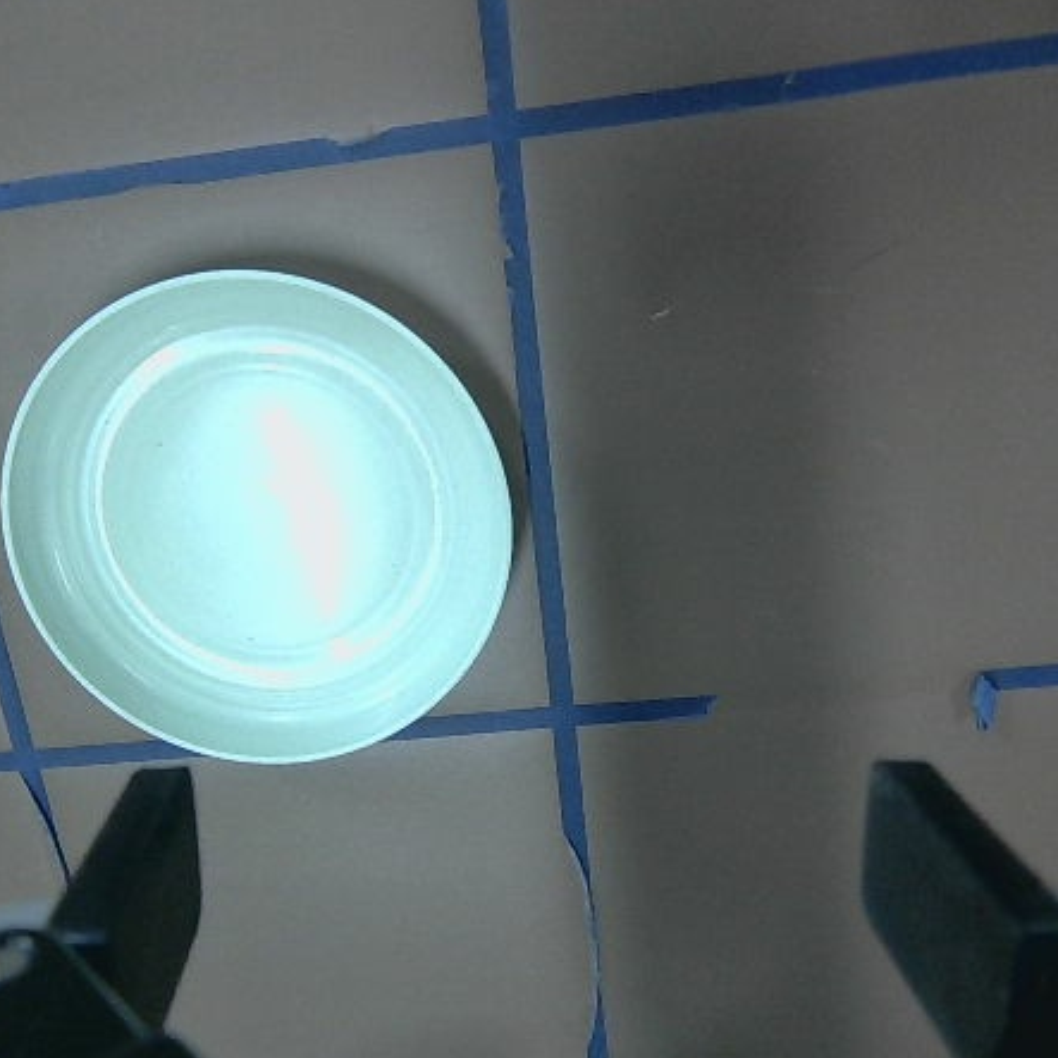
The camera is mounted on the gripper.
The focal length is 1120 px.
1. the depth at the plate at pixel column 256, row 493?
Depth: 44.0 cm.
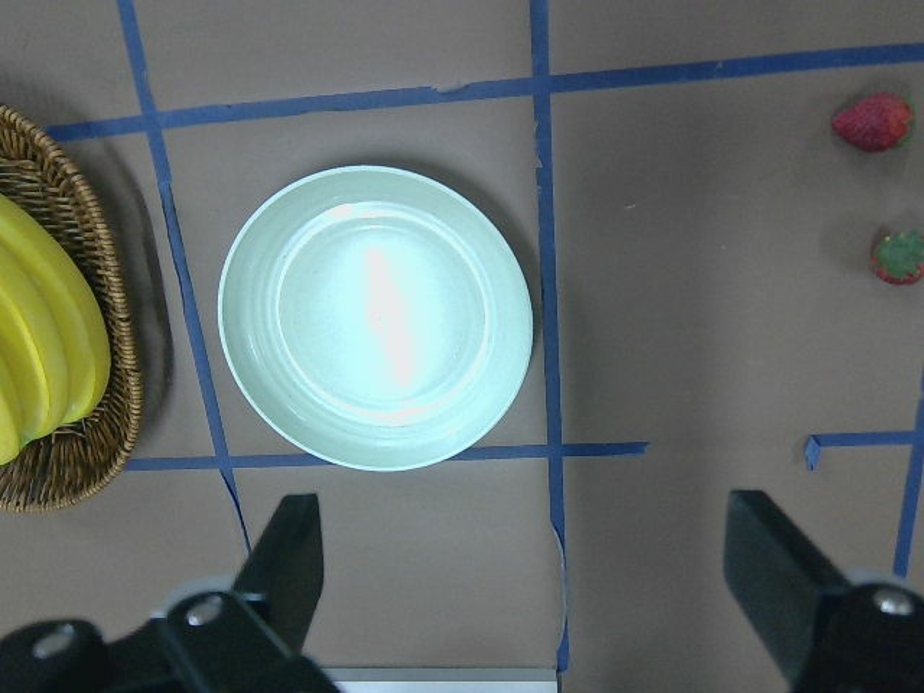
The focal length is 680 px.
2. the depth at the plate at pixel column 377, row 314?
Depth: 43.3 cm.
